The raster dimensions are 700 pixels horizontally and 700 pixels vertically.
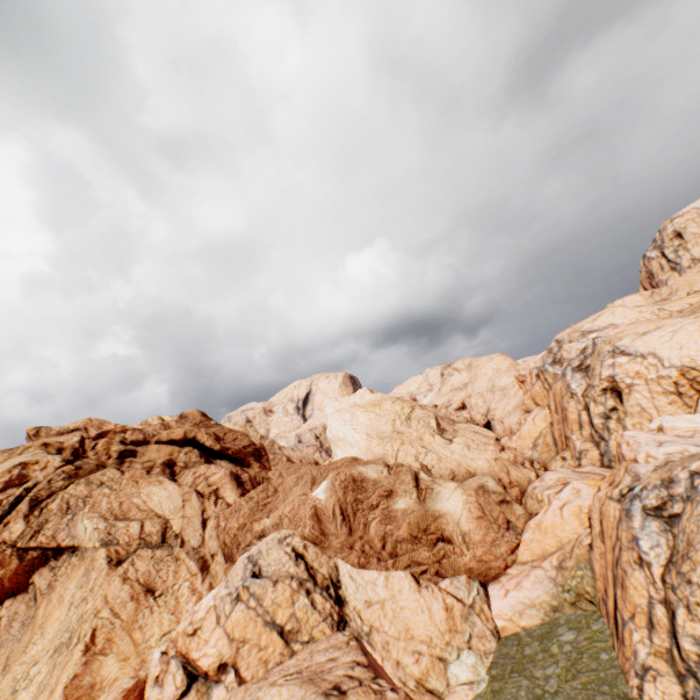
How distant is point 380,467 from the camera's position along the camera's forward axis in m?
30.9

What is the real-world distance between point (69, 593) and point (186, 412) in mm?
29707

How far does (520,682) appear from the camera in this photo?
1875 cm

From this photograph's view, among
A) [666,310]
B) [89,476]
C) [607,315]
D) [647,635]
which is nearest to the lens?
[647,635]

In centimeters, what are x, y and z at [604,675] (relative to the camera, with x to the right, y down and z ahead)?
(1187, 1524, 1685)

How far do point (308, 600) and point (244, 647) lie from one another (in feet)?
14.5

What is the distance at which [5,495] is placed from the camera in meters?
29.7

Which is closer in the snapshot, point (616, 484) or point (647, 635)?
point (647, 635)

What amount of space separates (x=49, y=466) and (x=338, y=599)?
27.8 m

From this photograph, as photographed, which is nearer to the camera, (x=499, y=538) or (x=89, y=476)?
(x=499, y=538)

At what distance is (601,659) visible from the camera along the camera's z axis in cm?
1780

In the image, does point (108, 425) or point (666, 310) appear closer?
point (108, 425)

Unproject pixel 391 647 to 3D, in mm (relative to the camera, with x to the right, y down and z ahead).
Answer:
(2608, 18537, 22571)

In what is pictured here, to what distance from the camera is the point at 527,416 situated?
60.2m

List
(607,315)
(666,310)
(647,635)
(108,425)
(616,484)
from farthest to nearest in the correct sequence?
(607,315), (666,310), (108,425), (616,484), (647,635)

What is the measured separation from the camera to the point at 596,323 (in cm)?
5094

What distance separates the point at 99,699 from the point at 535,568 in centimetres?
2910

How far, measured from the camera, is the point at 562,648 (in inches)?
781

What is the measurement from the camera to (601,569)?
20.7m

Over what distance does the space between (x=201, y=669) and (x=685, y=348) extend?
42958 millimetres

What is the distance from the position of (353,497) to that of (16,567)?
82.3ft

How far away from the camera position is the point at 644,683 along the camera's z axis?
1484 centimetres

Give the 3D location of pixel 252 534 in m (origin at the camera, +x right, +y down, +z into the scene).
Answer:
(-8.10, 15.52, 30.65)
